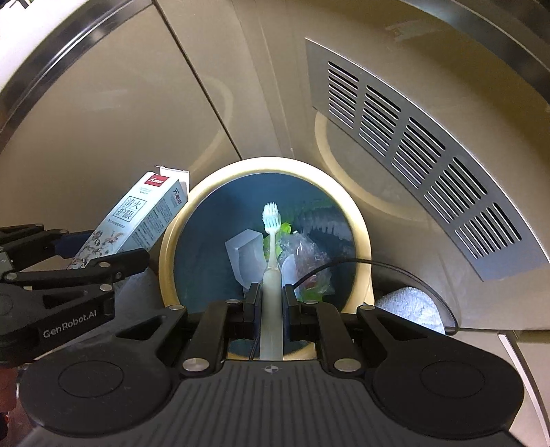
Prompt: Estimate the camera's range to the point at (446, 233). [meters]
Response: 0.210 meters

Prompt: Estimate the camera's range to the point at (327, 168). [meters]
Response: 0.376 meters

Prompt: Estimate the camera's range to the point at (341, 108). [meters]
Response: 0.229 meters

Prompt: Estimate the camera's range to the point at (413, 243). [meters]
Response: 0.288 meters

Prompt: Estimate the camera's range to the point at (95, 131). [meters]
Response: 0.212 meters

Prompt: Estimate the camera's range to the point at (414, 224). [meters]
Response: 0.257 meters

